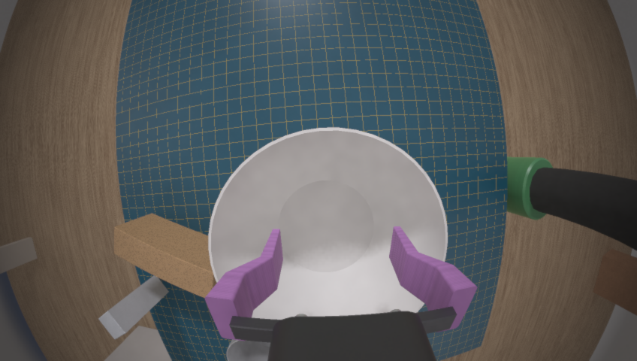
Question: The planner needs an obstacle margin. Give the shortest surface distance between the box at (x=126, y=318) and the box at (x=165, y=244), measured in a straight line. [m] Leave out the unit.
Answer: 0.05

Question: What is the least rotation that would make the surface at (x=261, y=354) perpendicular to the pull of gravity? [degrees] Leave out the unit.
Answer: 78

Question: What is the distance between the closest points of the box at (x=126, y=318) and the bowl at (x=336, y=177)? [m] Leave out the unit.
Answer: 0.14

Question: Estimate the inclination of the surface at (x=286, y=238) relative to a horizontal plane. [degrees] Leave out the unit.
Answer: 0

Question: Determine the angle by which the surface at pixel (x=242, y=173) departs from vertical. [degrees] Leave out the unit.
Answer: 14

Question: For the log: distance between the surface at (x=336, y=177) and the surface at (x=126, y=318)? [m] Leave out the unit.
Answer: 0.29

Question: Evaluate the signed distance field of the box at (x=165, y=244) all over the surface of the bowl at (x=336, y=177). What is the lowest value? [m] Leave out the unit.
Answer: 0.01

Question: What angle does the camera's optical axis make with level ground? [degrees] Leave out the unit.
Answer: 85

